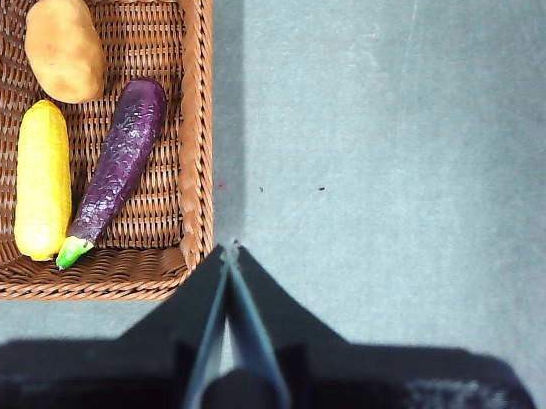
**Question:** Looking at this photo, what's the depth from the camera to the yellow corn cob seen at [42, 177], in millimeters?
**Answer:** approximately 361 mm

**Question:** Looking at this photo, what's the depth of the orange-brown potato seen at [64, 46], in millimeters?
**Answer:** approximately 354 mm

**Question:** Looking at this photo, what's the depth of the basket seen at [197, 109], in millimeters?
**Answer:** approximately 349 mm

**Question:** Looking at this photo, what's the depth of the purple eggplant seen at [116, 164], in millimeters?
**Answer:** approximately 361 mm

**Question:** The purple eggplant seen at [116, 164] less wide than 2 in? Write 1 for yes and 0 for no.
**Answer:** 1

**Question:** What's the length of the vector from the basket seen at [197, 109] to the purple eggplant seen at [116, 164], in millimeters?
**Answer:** approximately 79 mm

